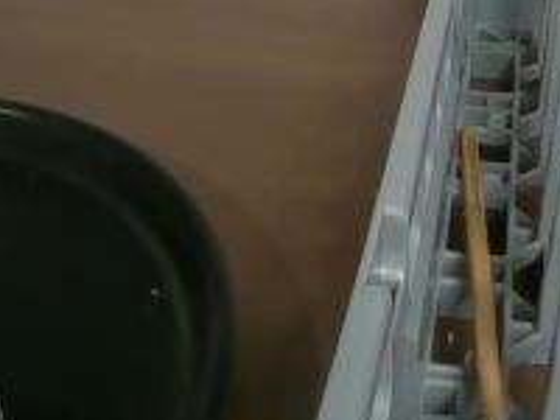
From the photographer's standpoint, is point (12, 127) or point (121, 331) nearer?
point (121, 331)

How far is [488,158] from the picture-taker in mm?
436

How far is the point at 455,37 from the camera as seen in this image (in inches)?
15.22

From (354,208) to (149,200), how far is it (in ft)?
0.30

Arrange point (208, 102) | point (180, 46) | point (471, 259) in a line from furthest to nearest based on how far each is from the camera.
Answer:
point (180, 46) > point (208, 102) > point (471, 259)

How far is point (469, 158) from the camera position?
0.42 m

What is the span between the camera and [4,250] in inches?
16.40

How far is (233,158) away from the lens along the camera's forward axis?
18.51 inches

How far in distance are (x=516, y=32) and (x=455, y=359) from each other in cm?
26.3

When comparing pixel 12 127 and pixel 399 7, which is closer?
pixel 12 127

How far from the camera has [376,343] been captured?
0.700 feet

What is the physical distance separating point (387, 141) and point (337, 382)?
0.933ft

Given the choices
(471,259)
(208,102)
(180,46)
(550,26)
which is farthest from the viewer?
(180,46)

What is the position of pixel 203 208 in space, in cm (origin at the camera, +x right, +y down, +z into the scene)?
(-3.4, -0.2, 43.8)

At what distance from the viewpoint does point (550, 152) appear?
39.2 cm

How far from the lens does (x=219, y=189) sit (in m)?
0.45

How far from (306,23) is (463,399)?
0.35m

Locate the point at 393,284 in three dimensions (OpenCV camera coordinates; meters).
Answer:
(0.029, 0.018, 0.228)

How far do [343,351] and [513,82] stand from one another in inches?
12.39

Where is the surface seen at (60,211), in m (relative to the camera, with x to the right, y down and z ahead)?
(-0.096, -0.001, 0.435)

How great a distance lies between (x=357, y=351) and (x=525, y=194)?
0.21 meters

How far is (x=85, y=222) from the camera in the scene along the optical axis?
426 millimetres

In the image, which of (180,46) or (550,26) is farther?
(180,46)
